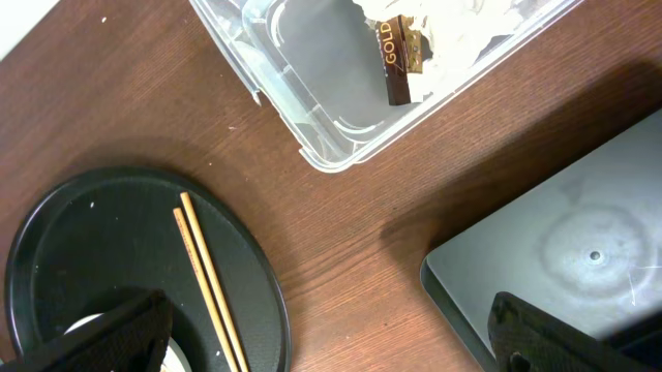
(1) the depth at point column 422, row 89 in inches? Round it. Format: JSON
Solution: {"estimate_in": 11}
(2) the depth at point column 207, row 314 in inches? Round it. Format: JSON
Solution: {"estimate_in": 15}
(3) the depth at point column 415, row 265 in inches? Round it. Format: JSON
Solution: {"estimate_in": 13}
(4) the depth at point column 54, row 134 in inches? Round it. Format: JSON
Solution: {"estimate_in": 15}
